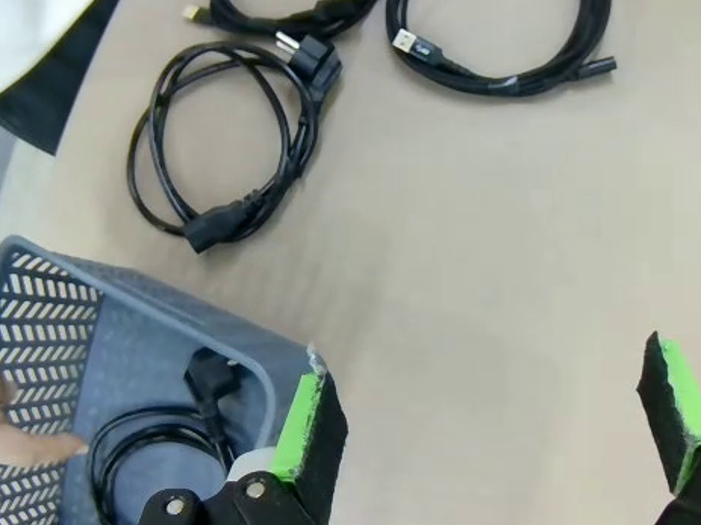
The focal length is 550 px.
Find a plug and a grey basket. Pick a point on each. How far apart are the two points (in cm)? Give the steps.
Plug: at (314, 59), depth ≈ 36.8 cm
Grey basket: at (93, 339), depth ≈ 40.0 cm
Offset in the image plane ≈ 28.6 cm
Depth offset = 40.0 - 36.8 = 3.2 cm
Total distance = sqrt(offset in the image plane^2 + depth offset^2) = sqrt(28.6^2 + 3.2^2) = 28.8 cm
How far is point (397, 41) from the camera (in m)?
0.37
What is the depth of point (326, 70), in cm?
37.7
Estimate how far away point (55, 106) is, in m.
0.47
